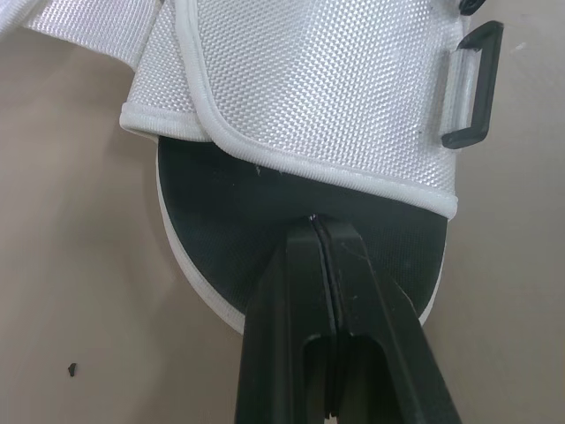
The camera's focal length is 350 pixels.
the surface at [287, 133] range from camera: 97 mm
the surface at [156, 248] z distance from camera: 109 mm
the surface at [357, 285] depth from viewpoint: 63 mm
